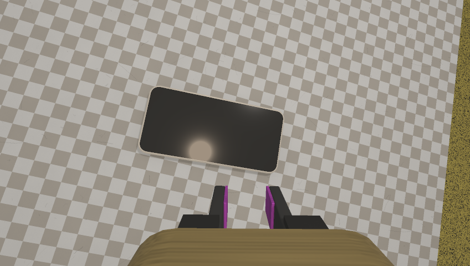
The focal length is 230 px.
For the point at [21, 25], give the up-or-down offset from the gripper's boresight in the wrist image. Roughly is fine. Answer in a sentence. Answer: Shift 14 cm up to line up.
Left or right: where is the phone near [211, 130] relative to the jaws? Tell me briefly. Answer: Left for the phone near [211, 130].
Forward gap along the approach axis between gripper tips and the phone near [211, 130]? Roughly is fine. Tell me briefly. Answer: About 11 cm.
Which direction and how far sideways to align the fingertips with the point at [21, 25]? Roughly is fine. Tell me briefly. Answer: Roughly 23 cm left for the point at [21, 25].
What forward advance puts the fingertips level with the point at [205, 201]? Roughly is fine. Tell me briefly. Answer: Still 9 cm.
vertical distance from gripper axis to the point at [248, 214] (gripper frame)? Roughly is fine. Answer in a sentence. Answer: Moving 7 cm down aligns it.
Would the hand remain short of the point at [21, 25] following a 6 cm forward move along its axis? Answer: yes
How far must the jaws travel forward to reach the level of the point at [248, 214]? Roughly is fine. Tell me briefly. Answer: Around 9 cm to go.
